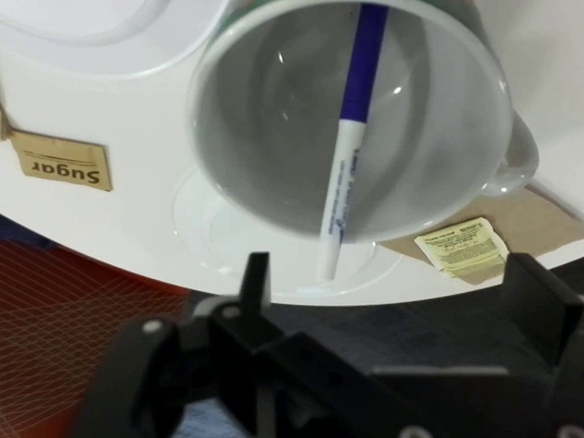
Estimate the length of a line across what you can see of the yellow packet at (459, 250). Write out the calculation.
True span ~ 5.6 cm
Edges: (429, 260), (501, 237)
Apparent span = sqrt((501 - 429)**2 + (260 - 237)**2) = 76 px
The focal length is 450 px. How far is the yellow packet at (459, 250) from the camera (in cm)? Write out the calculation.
Depth = focal length * true span / apparent span = 450 * 5.6 / 76 = 33.2 cm
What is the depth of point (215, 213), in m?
0.343
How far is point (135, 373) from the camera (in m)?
0.093
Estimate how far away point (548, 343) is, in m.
0.132
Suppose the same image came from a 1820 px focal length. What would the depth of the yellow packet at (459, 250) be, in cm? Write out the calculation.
Depth = focal length * true span / apparent span = 1820 * 5.6 / 76 = 134.1 cm
